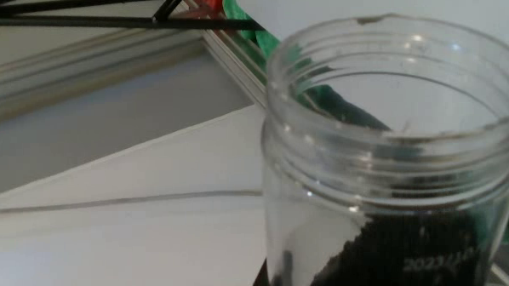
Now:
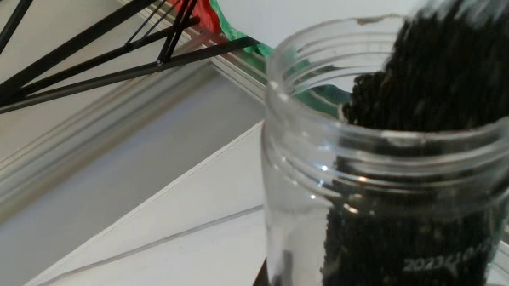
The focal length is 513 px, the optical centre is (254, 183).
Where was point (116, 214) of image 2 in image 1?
[67, 163]
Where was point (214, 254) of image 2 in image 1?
[162, 228]
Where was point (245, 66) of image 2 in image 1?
[238, 52]
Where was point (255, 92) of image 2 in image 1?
[242, 80]
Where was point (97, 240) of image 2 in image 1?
[41, 184]
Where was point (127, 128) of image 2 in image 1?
[100, 79]
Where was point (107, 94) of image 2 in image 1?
[88, 39]
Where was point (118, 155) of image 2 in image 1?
[84, 104]
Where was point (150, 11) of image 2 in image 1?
out of view
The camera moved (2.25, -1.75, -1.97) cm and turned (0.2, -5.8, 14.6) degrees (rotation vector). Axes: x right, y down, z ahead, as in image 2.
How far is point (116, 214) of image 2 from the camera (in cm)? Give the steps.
Match in image 1: (67, 163)
Lens distortion: small
Without the rotation = (67, 163) rotated by (-0.2, 5.8, -14.6) degrees = (125, 205)
Disparity in x = 125 − 116 = 9 px, too small to triangulate
Estimated depth ≈ 94.2 cm
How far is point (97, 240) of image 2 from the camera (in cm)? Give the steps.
Match in image 1: (41, 184)
Lens distortion: small
Without the rotation = (41, 184) rotated by (-0.2, 5.8, -14.6) degrees = (106, 231)
Disparity in x = 106 − 97 = 9 px, too small to triangulate
Estimated depth ≈ 90.0 cm
